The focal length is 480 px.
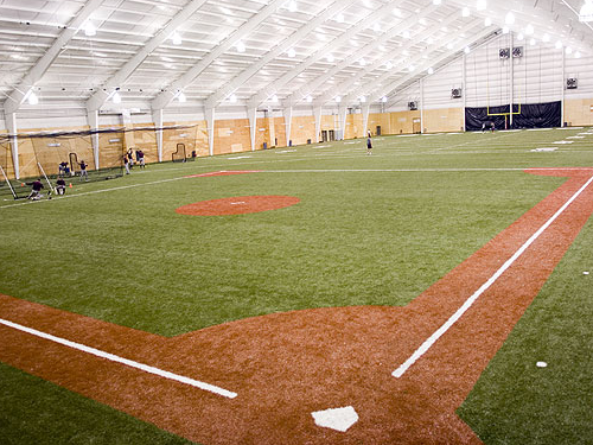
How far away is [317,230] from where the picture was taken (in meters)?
11.0

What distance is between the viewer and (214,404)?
4475 millimetres

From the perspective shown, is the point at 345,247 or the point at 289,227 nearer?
the point at 345,247

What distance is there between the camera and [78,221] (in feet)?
47.8

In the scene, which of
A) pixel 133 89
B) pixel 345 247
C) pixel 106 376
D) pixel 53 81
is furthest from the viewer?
pixel 133 89

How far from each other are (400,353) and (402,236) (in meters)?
5.06

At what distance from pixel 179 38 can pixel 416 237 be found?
24630 mm

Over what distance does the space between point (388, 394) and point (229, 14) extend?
3117 centimetres

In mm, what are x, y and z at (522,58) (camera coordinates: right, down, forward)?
(27058, -19592, 56695)

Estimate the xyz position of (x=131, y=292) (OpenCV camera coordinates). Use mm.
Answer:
(-2627, 1112, 7747)

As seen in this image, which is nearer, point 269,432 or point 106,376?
point 269,432

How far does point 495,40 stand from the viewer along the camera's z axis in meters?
57.9

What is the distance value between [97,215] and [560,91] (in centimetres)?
5710

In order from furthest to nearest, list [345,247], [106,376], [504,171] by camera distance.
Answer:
[504,171], [345,247], [106,376]

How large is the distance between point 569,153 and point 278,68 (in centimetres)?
2725

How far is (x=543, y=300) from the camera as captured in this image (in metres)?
6.22

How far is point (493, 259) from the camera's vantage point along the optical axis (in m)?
8.09

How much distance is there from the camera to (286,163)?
31021 mm

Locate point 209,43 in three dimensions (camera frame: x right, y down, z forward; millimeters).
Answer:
(-6180, -12733, 34326)

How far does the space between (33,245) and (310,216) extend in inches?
267

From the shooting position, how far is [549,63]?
55.6 meters

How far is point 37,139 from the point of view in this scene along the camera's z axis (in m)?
34.2

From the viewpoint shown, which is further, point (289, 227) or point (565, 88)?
point (565, 88)
